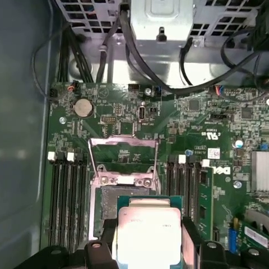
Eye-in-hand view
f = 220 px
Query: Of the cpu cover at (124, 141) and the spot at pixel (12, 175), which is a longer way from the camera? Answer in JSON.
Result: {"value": "cpu cover at (124, 141)"}
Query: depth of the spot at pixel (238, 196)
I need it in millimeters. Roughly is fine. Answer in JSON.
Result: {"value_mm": 236}
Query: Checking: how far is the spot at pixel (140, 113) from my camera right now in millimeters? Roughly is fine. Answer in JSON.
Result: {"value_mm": 238}
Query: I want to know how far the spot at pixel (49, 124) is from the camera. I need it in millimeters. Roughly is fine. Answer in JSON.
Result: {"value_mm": 250}
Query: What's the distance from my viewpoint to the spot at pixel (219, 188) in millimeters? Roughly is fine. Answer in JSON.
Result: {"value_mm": 238}
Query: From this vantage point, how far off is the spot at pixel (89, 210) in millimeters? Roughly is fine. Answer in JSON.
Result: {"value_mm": 239}
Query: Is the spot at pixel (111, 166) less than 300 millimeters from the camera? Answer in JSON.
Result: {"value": true}
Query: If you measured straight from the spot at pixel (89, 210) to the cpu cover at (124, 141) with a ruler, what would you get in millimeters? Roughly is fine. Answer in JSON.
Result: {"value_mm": 83}
